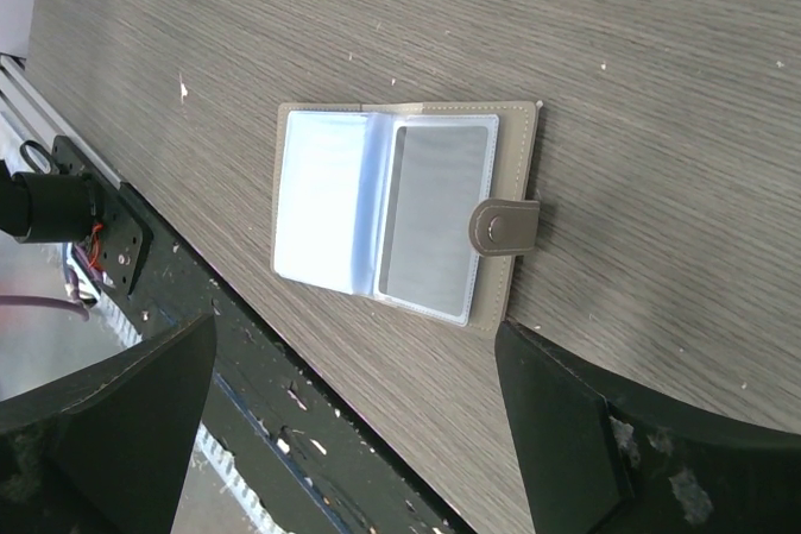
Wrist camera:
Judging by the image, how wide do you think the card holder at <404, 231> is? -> 10 cm
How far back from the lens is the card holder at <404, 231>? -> 26 cm
